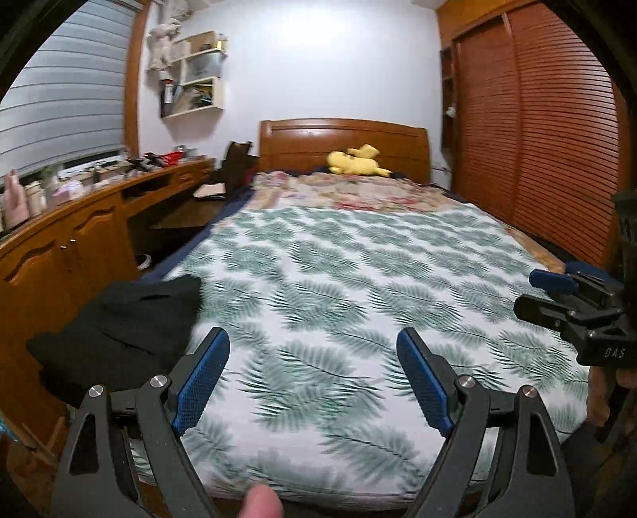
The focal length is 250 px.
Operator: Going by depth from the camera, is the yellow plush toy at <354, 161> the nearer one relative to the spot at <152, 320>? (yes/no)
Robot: no
